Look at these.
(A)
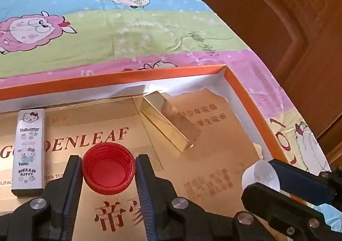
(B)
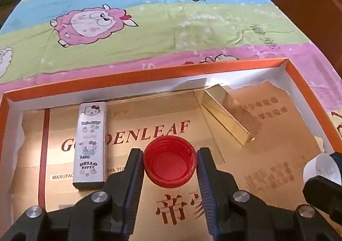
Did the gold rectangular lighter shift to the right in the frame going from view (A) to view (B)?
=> yes
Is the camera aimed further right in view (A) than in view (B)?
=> yes
